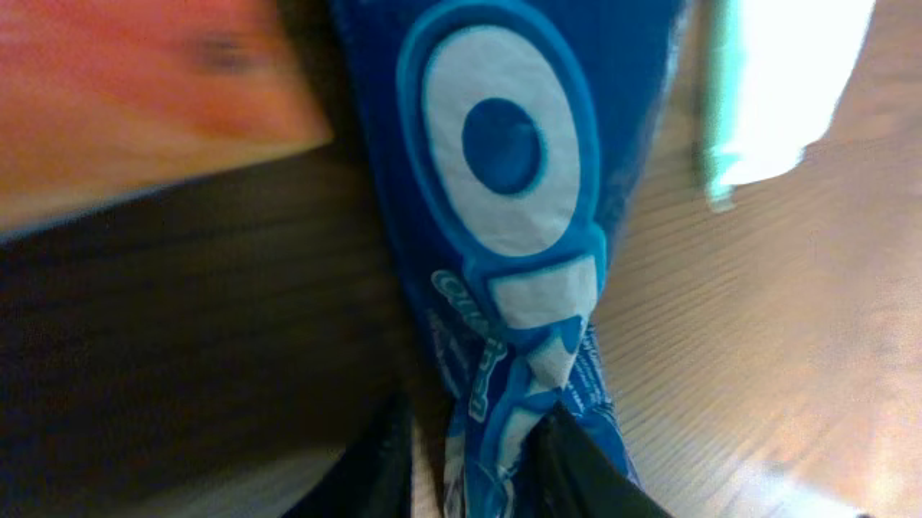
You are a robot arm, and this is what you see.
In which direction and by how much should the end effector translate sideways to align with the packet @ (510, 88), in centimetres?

0.8 to the right

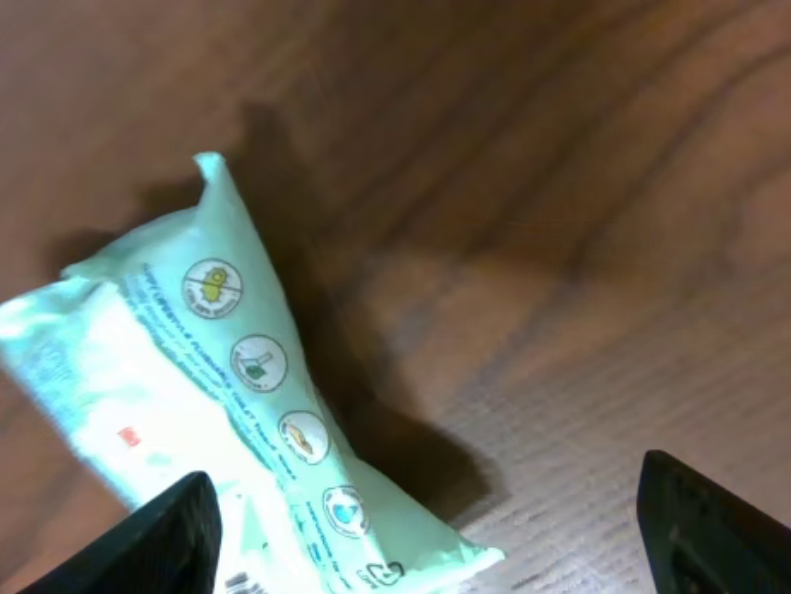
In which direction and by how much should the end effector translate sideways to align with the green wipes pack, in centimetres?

4.8 to the left

